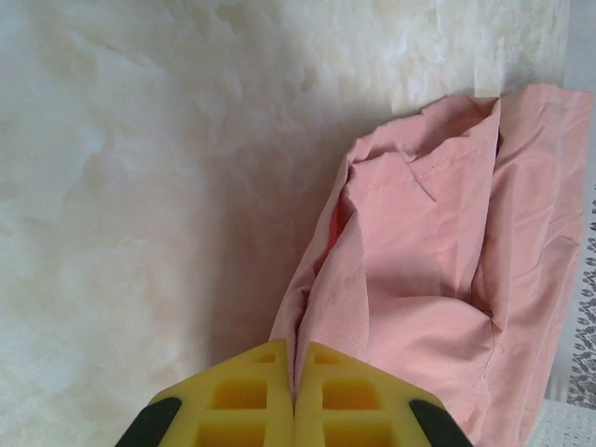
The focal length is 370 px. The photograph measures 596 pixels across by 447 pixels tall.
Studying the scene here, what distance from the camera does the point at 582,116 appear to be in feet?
1.15

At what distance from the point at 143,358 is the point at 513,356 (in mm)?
370

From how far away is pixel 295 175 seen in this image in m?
0.19

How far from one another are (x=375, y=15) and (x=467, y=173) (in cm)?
12.7

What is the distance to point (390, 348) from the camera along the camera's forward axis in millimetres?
242

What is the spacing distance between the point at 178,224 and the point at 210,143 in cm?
3.7

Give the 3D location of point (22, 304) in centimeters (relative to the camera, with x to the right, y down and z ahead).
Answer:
(-9.2, 2.7, 12.4)

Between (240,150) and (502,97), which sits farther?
(502,97)

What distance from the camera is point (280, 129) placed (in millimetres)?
178

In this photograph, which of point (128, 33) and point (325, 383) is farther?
point (128, 33)

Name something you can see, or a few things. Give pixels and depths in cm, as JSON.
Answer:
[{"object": "pink shorts", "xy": [438, 280], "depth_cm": 28.2}]

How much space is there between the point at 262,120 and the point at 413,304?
161mm

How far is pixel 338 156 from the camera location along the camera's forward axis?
207 millimetres

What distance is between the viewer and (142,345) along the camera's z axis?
15.6 cm

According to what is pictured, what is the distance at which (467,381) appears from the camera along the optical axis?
310 millimetres

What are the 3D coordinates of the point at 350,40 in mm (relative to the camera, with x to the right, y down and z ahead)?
(31, -99, 194)

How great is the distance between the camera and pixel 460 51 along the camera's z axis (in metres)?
0.26

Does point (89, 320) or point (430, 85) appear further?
point (430, 85)
